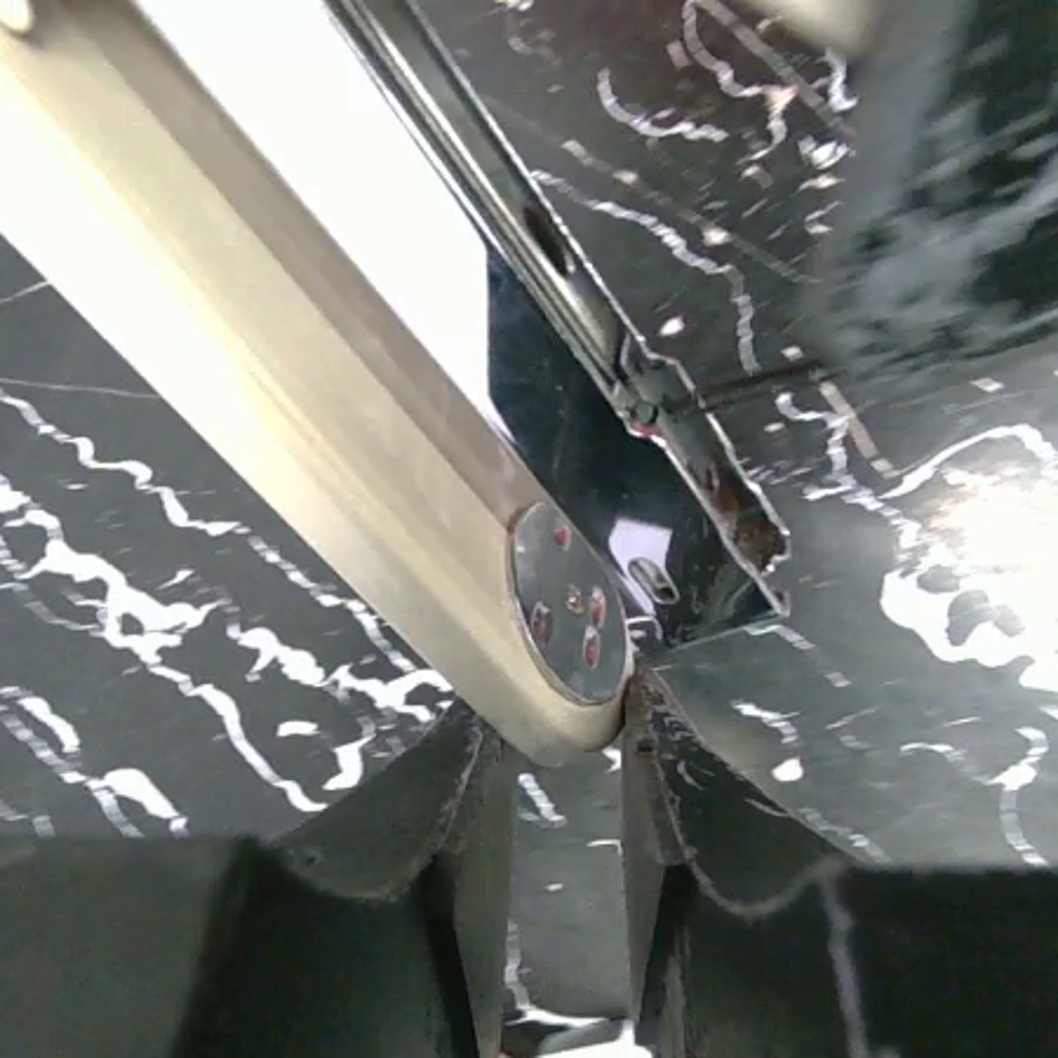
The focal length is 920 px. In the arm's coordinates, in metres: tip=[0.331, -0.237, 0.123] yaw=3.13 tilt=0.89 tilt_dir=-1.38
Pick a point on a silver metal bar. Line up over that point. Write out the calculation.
Silver metal bar: at (74, 128)
Where the gripper would land: (666, 643)
Offset right in the image ≈ -0.022 m
Offset up in the image ≈ 0.057 m
Image right, in the arm's axes = (cos(yaw), sin(yaw)) = (cos(3.13), sin(3.13)) = (-1.000, 0.012)
Image up, in the arm's axes = (-sin(yaw), cos(yaw)) = (-0.012, -1.000)
Move = offset right × image right + offset up × image up = -0.022 × (-1.000, 0.012) + 0.057 × (-0.012, -1.000) = (0.021, -0.057) m
Goal = tip + move = (0.331, -0.237) + (0.021, -0.057) = (0.352, -0.294) m
Distance to move = √(0.021² + (-0.057)²) = 0.061 m
Lined up before moving (within 0.02 m)? 0.061 ≥ 0.02, so no
